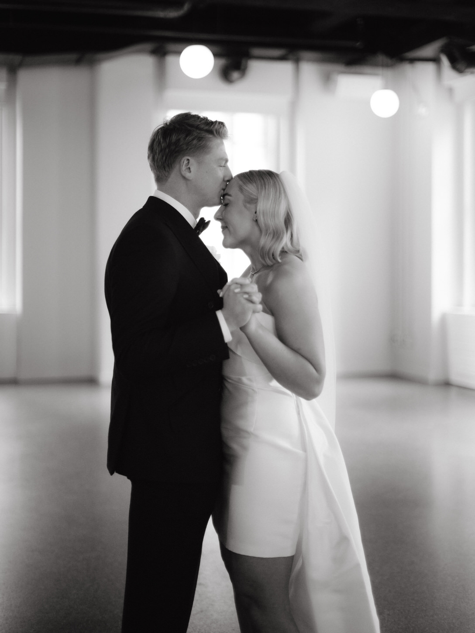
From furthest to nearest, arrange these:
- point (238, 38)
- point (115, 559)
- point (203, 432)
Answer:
point (238, 38), point (115, 559), point (203, 432)

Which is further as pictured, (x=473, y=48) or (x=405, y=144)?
(x=405, y=144)

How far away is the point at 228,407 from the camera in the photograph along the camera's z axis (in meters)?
1.94

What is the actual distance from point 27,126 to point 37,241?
4.50ft

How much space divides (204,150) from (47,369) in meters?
7.15

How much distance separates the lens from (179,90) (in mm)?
8297

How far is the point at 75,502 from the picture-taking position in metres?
4.03

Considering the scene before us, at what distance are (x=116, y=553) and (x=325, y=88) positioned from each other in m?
7.08

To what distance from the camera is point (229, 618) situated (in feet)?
8.86

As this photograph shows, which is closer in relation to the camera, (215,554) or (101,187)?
(215,554)

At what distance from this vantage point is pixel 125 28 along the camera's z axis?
7.36 m

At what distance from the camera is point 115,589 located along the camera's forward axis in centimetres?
293

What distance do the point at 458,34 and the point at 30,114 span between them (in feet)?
16.2

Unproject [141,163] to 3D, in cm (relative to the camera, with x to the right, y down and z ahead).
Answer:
(-114, -181, 823)

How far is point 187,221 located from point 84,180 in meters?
6.97

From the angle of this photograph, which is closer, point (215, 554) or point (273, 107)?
point (215, 554)

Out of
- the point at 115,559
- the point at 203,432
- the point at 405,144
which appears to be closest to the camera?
the point at 203,432

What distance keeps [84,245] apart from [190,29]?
2.79 m

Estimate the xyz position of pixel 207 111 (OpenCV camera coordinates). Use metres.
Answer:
(-0.37, -2.51, 8.49)

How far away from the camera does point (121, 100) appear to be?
26.9ft

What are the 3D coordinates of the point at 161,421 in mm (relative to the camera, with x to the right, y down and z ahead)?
(-194, 268, 1769)

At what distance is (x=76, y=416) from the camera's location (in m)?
6.41

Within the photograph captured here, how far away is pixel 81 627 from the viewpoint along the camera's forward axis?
2.60 meters
